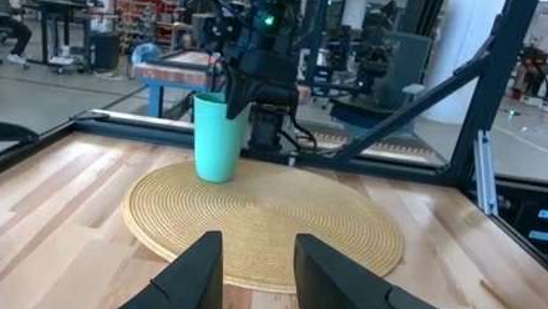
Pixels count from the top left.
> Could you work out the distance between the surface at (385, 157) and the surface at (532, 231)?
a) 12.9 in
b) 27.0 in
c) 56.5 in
a)
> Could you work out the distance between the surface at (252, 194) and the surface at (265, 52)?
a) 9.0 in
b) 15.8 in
a)
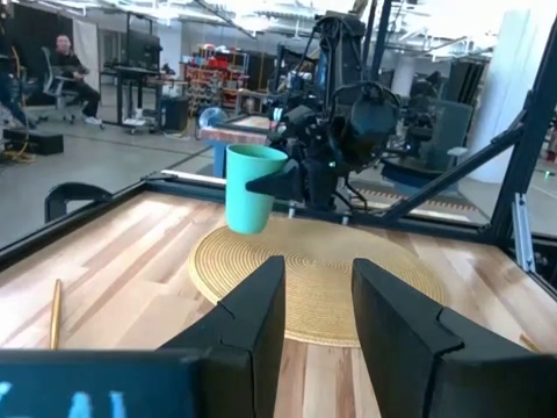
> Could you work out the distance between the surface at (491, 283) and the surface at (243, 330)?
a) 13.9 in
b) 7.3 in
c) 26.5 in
c)
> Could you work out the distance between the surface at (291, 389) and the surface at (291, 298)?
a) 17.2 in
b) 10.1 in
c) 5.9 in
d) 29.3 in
c)
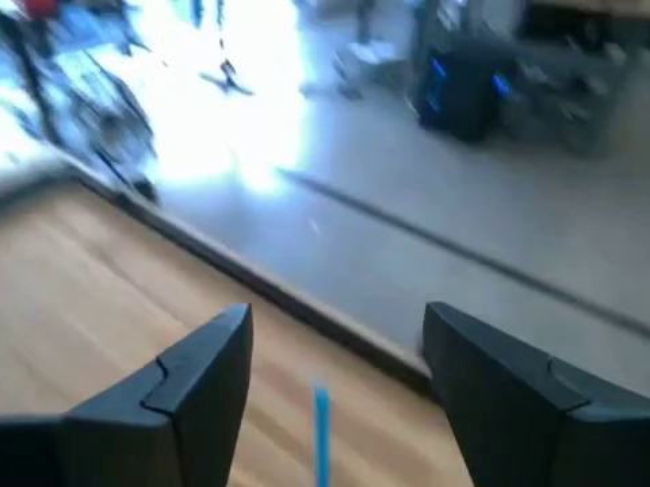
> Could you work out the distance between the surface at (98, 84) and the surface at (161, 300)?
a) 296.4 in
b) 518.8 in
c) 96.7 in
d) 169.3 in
c)
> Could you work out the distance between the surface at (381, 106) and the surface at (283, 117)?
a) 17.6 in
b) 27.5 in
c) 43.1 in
b)
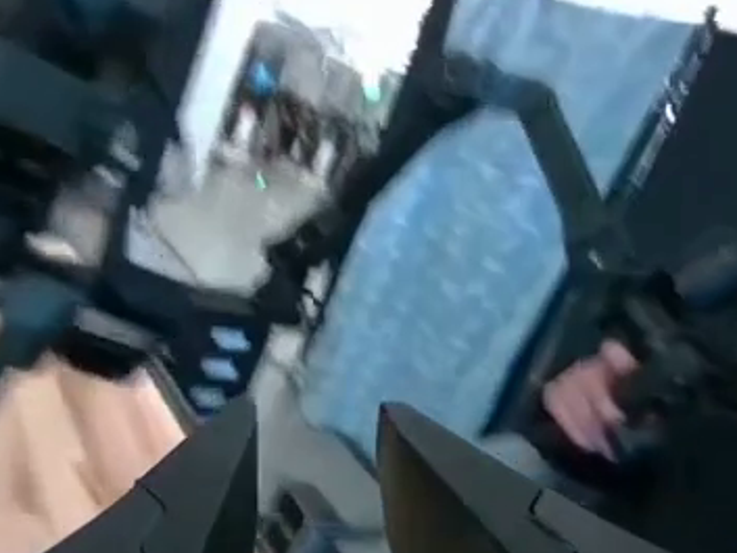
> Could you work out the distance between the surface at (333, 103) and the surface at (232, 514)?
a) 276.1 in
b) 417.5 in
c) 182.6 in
c)
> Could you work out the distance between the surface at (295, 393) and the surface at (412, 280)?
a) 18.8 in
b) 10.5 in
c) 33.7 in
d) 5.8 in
c)
